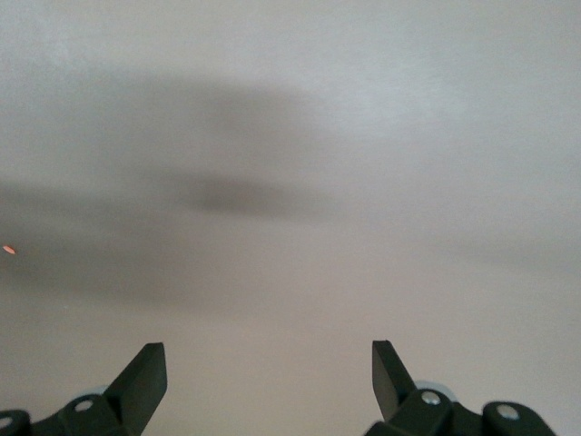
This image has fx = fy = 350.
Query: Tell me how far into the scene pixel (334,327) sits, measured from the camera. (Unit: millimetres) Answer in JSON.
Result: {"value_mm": 439}
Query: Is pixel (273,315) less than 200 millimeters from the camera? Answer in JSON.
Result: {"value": false}
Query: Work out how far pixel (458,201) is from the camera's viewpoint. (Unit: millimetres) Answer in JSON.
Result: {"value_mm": 382}
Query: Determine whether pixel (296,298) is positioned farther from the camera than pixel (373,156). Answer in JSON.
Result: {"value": true}
